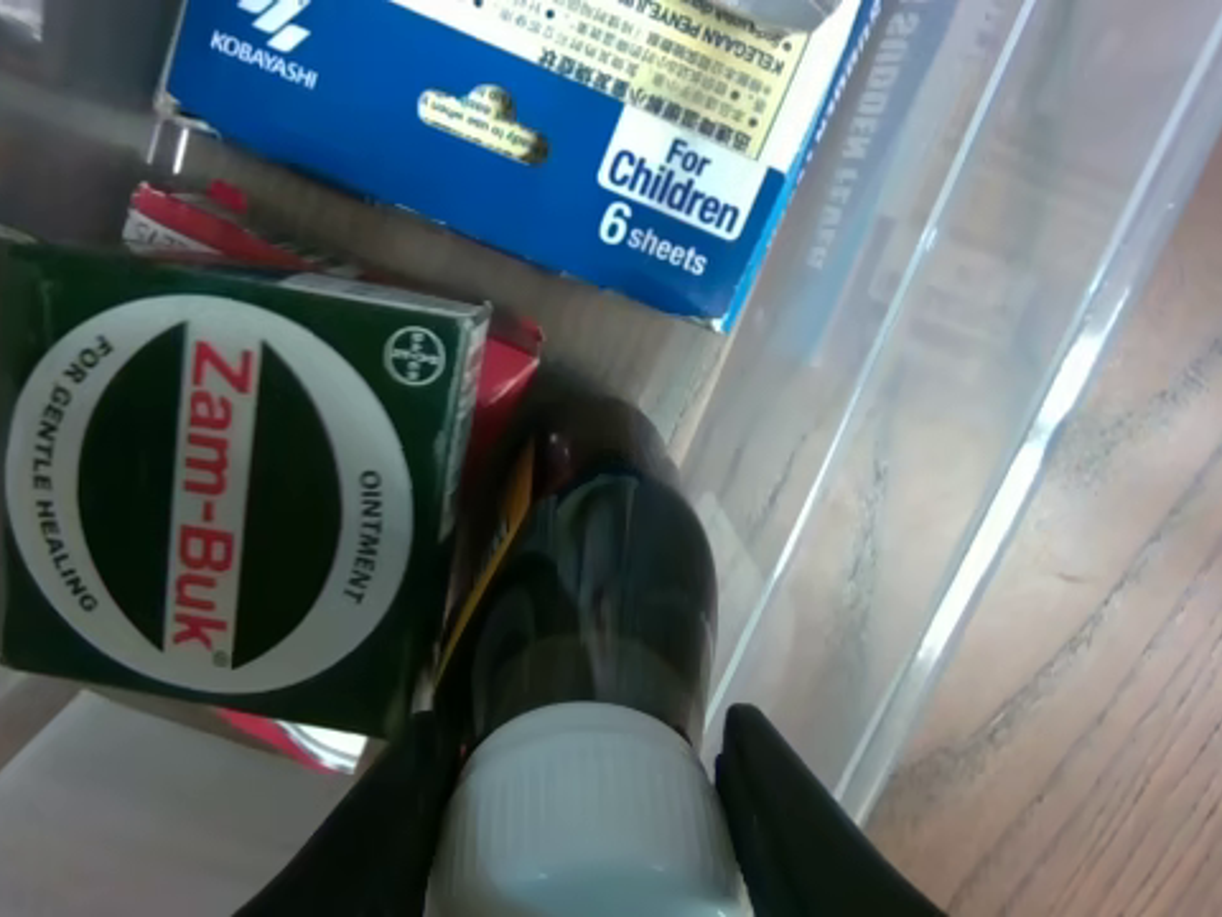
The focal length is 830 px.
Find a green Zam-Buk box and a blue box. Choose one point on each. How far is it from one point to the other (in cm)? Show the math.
Green Zam-Buk box: pixel (238, 408), depth: about 10.6 cm
Blue box: pixel (589, 128), depth: about 13.3 cm
Gap in the image plane: about 6.6 cm
Depth gap = 13.3 - 10.6 = 2.7 cm
Straight-line distance = sqrt(gap in the image plane^2 + depth gap^2) = sqrt(6.6^2 + 2.7^2) = 7.1 cm
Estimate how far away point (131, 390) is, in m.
0.106
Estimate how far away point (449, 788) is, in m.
0.086
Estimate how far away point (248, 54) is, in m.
0.127
